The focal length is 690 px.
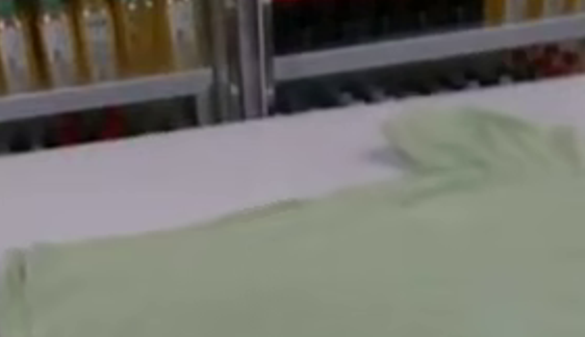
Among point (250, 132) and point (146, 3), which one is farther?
point (146, 3)

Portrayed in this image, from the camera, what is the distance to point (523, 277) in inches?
17.68

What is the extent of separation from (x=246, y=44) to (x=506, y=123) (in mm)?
538

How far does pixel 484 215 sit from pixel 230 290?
0.202 m

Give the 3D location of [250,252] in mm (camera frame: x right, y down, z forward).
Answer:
(-30, 58, 477)

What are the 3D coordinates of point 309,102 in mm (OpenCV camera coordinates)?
(28, -137, 1525)

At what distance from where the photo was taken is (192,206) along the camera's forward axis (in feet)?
1.802

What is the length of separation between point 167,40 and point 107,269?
2.699ft

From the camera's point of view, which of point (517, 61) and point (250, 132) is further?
point (517, 61)

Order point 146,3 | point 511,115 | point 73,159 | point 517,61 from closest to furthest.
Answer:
point 73,159
point 511,115
point 146,3
point 517,61

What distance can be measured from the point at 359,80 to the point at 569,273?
114.7 centimetres

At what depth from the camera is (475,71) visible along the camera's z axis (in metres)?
1.651

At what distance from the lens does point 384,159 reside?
634 millimetres

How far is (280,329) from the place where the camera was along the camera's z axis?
38.9 cm

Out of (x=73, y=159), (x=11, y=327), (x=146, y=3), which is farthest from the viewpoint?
(x=146, y=3)

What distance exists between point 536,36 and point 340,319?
1.135 metres

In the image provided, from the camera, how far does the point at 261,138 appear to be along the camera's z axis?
68.4 cm

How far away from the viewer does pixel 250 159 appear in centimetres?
63.4

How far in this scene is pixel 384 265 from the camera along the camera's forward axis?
45.9 centimetres

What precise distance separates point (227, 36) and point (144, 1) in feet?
0.539

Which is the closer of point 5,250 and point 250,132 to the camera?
point 5,250

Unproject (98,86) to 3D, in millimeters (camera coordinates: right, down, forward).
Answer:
(-336, -143, 1175)

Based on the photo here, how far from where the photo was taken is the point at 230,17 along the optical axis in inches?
44.72
